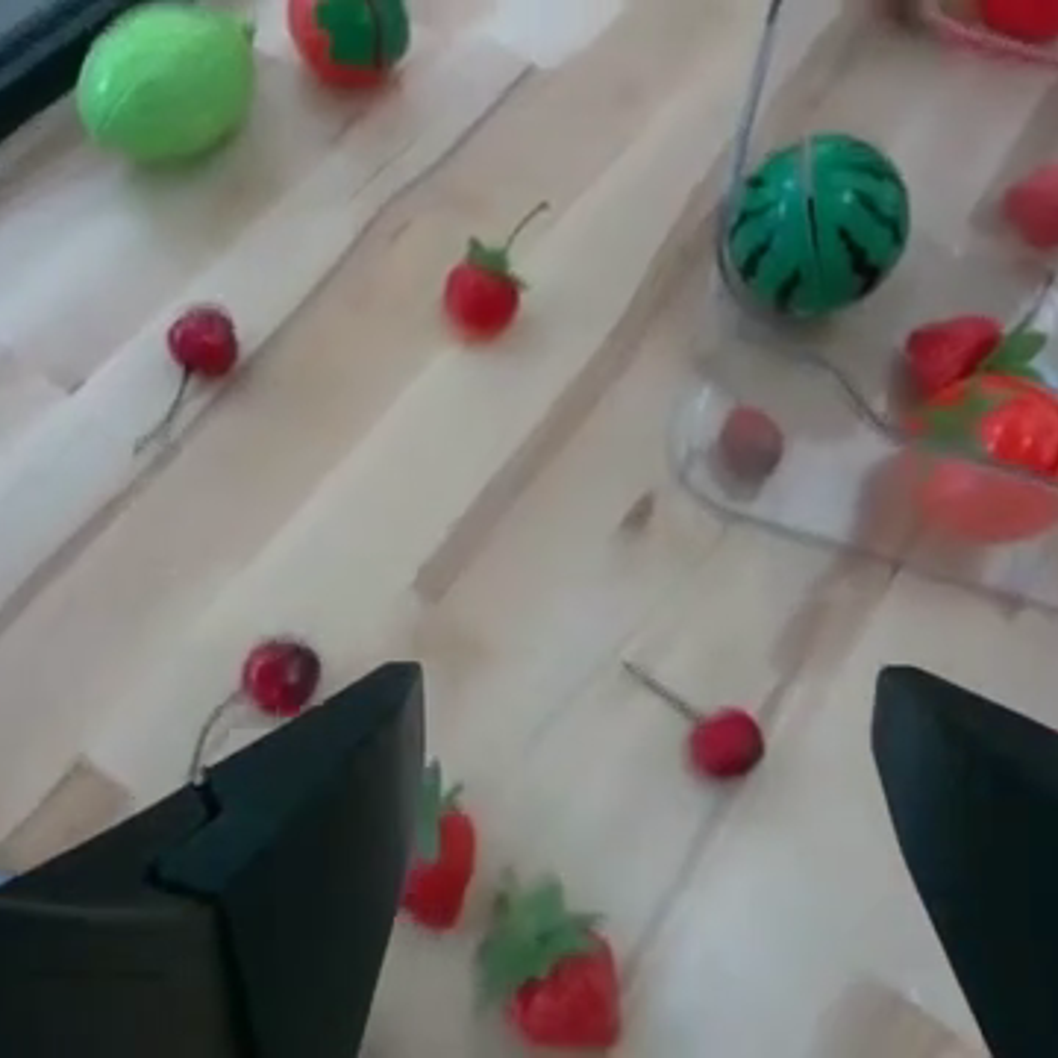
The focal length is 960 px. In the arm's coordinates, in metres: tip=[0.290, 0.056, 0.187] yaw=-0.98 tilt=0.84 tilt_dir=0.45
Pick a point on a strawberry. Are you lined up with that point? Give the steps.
Strawberry: pixel (548, 959)
Spot straight below the gripper: (509, 895)
Offset right in the image ≈ 0.009 m
Offset up in the image ≈ -0.017 m
Image right, in the arm's axes = (cos(yaw), sin(yaw)) = (cos(-0.98), sin(-0.98)) = (0.557, -0.830)
Image up, in the arm's axes = (-sin(yaw), cos(yaw)) = (0.830, 0.557)
Move = offset right × image right + offset up × image up = 0.009 × (0.557, -0.830) + (-0.017) × (0.830, 0.557) = (-0.009, -0.017) m
Target = tip + move = (0.290, 0.056) + (-0.009, -0.017) = (0.281, 0.039) m
Length of the move = √((-0.009)² + (-0.017)²) = 0.019 m
Lined up (within 0.02 m)? 0.019 < 0.02, so yes
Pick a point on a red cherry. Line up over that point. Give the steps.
Red cherry: pixel (280, 674)
Spot straight below the gripper: (509, 895)
Offset right in the image ≈ -0.069 m
Offset up in the image ≈ 0.057 m
Image right, in the arm's axes = (cos(yaw), sin(yaw)) = (cos(-0.98), sin(-0.98)) = (0.557, -0.830)
Image up, in the arm's axes = (-sin(yaw), cos(yaw)) = (0.830, 0.557)
Move = offset right × image right + offset up × image up = -0.069 × (0.557, -0.830) + 0.057 × (0.830, 0.557) = (0.009, 0.089) m
Target = tip + move = (0.290, 0.056) + (0.009, 0.089) = (0.299, 0.145) m
Length of the move = √(0.009² + 0.089²) = 0.089 m
Lined up before moving (within 0.02 m)? 0.089 ≥ 0.02, so no
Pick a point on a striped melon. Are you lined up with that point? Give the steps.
Striped melon: pixel (824, 204)
Spot straight below the gripper: (509, 895)
Offset right in the image ≈ 0.091 m
Offset up in the image ≈ 0.206 m
Image right, in the arm's axes = (cos(yaw), sin(yaw)) = (cos(-0.98), sin(-0.98)) = (0.557, -0.830)
Image up, in the arm's axes = (-sin(yaw), cos(yaw)) = (0.830, 0.557)
Move = offset right × image right + offset up × image up = 0.091 × (0.557, -0.830) + 0.206 × (0.830, 0.557) = (0.222, 0.039) m
Target = tip + move = (0.290, 0.056) + (0.222, 0.039) = (0.512, 0.095) m
Length of the move = √(0.222² + 0.039²) = 0.225 m
Lined up (within 0.02 m)? 0.225 ≥ 0.02, so no
